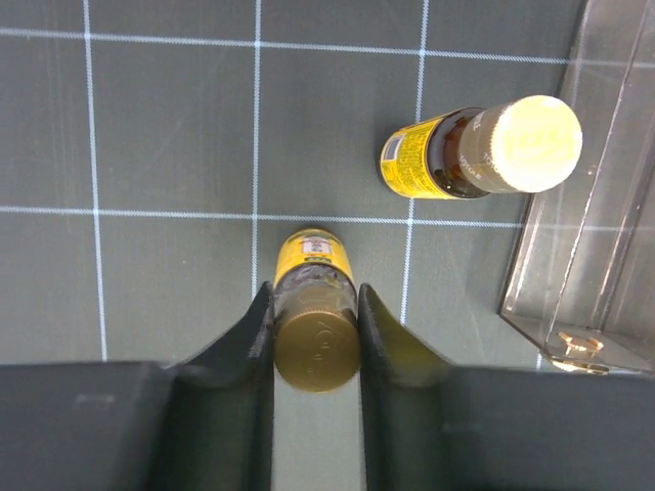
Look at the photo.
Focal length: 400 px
measured depth of the spot at <641, 336> = 292 millimeters
sensor-to-spot at <535, 114> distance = 113 millimeters
the spot at <18, 338> depth value = 272 millimeters
distance camera to the spot at <98, 323> = 273 millimeters
Euclidean distance the spot at <18, 338> to the spot at <535, 114> = 330 millimeters
the spot at <229, 157> camera distance = 258 millimeters
deeper object, the spot at <182, 224> vs the spot at <230, 460> = The spot at <182, 224>
